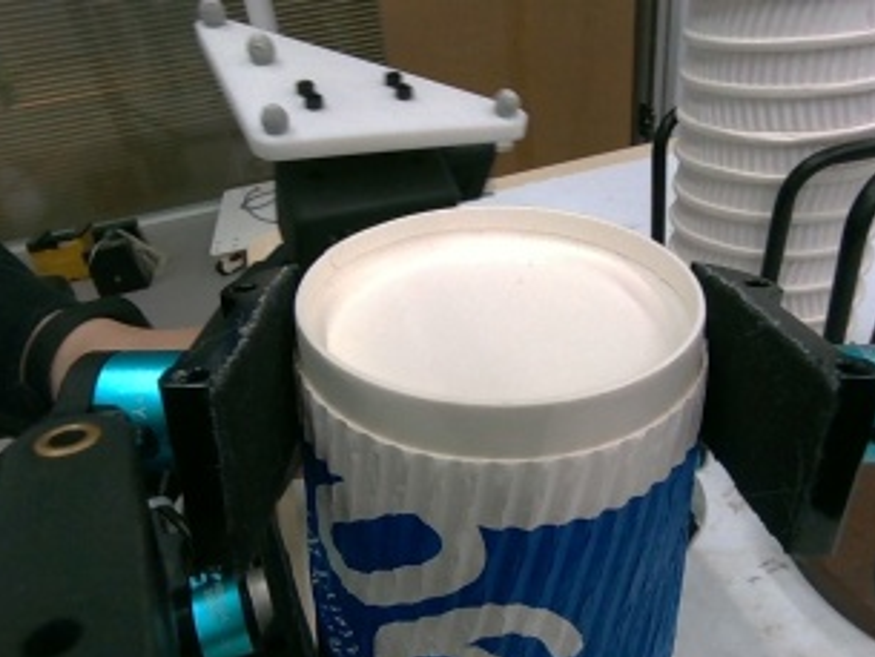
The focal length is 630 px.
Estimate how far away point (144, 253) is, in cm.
205.4
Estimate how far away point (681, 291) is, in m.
0.097
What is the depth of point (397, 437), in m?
0.077
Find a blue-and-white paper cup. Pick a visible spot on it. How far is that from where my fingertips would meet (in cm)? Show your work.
Where the fingertips would meet: at (494, 379), depth ≈ 11.2 cm
Blue-and-white paper cup: at (503, 474), depth ≈ 7.4 cm
Forward = object depth - fingertip depth = 7.4 - 11.2 = -3.8 cm
Right of the fingertips ≈ -0.2 cm
Down from the fingertips ≈ 0.9 cm
Total distance = √(forward² + right² + down²) = √((-3.8)² + (-0.2)² + 0.9²) = 3.9 cm
